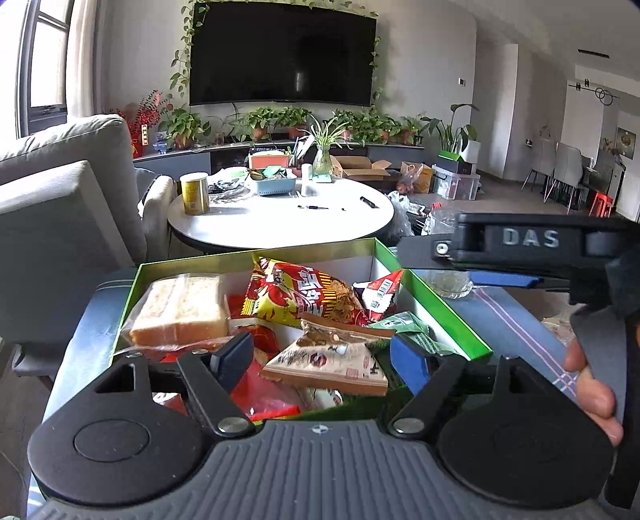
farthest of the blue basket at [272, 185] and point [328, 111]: point [328, 111]
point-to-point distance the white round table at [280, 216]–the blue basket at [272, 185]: 19.7 cm
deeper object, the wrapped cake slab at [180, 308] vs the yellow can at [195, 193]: the yellow can
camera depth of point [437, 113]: 268.2 cm
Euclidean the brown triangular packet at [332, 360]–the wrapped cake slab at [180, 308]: 12.4 cm
